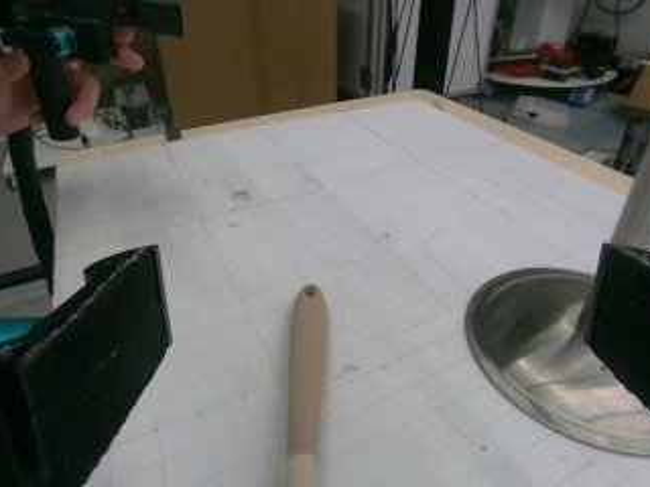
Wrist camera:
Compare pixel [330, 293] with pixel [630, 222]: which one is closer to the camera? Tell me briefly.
Going with pixel [630, 222].

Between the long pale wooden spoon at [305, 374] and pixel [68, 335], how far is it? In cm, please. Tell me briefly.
Just about 19.2 centimetres.

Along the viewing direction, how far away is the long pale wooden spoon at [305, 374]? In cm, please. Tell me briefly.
Estimated at 24.4 centimetres.

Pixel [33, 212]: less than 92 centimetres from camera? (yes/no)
yes

